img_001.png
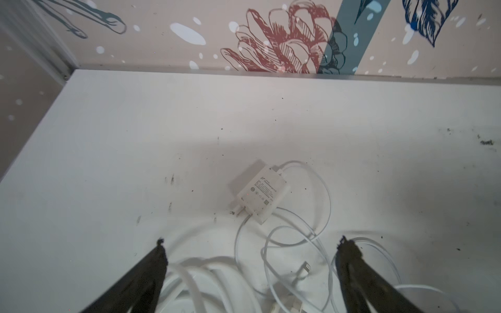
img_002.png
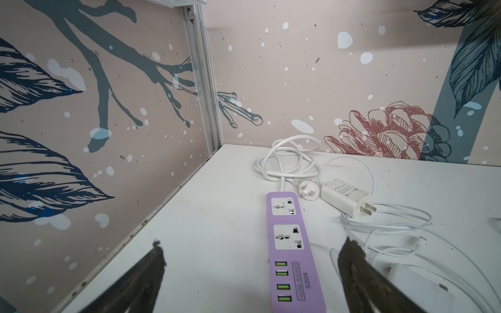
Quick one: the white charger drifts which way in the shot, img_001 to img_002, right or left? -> right
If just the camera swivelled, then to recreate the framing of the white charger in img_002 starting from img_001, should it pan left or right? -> left
